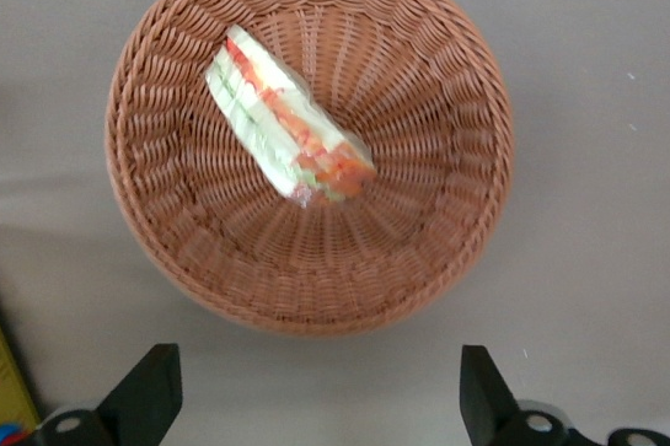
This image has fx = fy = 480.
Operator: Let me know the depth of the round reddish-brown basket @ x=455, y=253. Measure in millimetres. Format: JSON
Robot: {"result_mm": 371}
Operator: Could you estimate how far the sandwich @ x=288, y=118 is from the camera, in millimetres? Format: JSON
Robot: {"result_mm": 287}
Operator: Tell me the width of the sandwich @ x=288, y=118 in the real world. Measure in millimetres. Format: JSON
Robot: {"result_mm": 53}
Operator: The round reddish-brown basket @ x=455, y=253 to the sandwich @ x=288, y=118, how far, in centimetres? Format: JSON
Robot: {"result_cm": 17.0}
